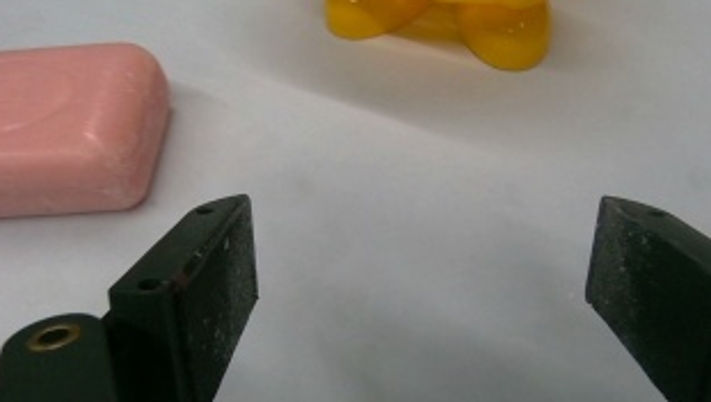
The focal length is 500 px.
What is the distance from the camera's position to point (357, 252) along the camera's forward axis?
142 mm

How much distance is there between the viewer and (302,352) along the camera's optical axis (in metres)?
0.13

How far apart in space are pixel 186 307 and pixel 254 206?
88 mm

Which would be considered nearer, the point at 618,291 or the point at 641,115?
the point at 618,291

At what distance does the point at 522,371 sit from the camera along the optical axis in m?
0.12

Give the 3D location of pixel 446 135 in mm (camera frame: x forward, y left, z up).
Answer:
(164, -31, 22)

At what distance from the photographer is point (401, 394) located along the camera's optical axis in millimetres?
119

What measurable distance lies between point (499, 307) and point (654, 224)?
58 millimetres

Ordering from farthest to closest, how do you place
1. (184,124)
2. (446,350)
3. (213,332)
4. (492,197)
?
(184,124), (492,197), (446,350), (213,332)

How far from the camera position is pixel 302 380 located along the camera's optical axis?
12.4 centimetres

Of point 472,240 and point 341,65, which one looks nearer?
point 472,240

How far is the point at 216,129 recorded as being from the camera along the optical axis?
0.17 meters

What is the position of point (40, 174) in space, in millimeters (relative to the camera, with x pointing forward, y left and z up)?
(140, 86, 7)

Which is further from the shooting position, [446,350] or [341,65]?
[341,65]

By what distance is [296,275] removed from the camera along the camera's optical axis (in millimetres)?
140

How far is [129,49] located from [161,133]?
0.091ft

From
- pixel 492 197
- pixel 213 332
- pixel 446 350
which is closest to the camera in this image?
pixel 213 332

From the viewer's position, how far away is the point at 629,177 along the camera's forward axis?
0.15 m

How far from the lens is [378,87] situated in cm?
17.9

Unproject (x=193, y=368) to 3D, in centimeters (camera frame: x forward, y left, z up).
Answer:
(6.8, 2.2, -2.3)

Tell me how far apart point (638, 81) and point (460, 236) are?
9.3 centimetres

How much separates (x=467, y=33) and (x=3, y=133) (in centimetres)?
15.2

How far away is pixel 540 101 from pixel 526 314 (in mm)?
79
